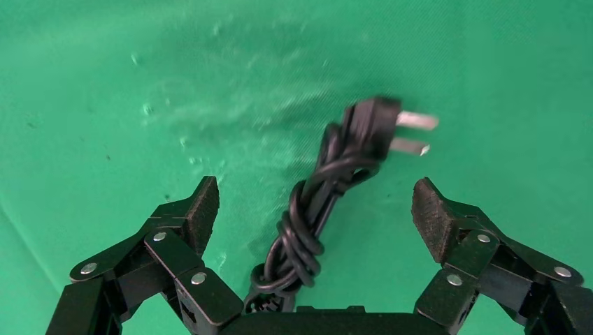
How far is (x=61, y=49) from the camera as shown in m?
0.187

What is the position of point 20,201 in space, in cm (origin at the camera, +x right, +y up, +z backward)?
(-20.9, -2.3, -22.8)

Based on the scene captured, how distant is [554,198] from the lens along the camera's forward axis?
0.201 m

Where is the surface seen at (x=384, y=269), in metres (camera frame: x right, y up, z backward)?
(0.066, -0.075, -0.230)

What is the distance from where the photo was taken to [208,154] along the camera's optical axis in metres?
0.204

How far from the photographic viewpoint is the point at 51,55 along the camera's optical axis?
0.189 meters

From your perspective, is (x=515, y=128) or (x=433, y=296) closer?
(x=433, y=296)

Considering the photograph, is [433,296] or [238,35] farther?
[238,35]

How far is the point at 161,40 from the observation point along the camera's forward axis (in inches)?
7.07

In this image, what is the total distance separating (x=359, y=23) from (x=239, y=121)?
0.092m

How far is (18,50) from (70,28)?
1.57 inches

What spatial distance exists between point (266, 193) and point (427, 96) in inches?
4.74

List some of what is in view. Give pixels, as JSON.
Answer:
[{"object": "power cord", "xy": [302, 231]}]

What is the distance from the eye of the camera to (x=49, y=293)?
0.849 ft

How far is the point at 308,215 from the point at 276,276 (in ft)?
0.143

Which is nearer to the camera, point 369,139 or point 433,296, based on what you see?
point 433,296

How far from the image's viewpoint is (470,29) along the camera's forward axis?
167mm

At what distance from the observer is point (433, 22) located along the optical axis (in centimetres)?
16.7
